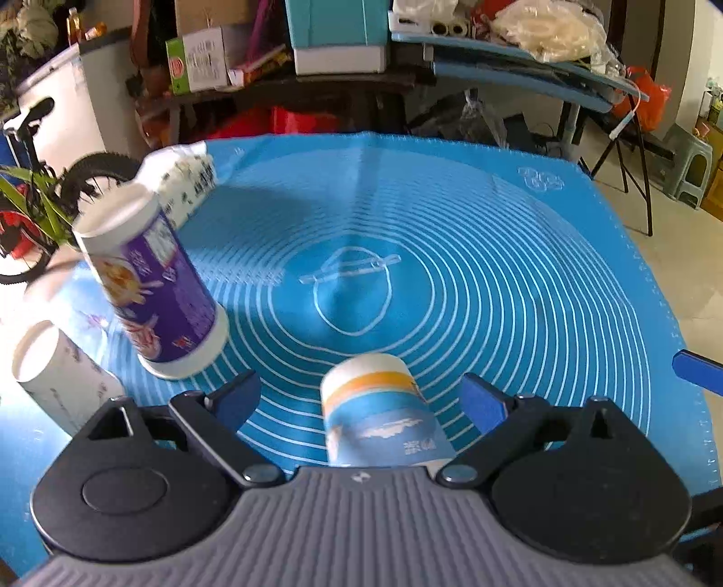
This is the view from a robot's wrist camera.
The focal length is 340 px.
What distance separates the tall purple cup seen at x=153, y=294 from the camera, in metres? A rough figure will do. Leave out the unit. 0.17
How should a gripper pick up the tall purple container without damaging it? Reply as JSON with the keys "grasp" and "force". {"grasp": "around the sides of the body, keeping it upright", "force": "gentle, so the walls are not dented"}
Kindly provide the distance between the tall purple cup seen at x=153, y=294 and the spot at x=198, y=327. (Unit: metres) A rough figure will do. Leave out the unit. 0.04
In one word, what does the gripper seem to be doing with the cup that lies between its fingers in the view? Grasping
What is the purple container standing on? The purple container is standing on the blue covering of the table.
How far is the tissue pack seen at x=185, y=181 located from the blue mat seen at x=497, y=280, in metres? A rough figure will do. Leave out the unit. 0.34
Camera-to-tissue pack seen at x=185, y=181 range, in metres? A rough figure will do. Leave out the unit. 0.33
